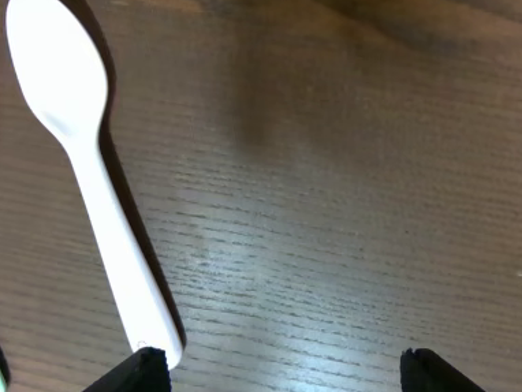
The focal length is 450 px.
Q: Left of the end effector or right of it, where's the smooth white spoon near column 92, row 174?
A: In the photo, the smooth white spoon near column 92, row 174 is found to the left of the gripper.
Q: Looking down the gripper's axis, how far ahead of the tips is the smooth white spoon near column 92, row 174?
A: The axial distance from the jaws to the smooth white spoon near column 92, row 174 is 9.5 cm.
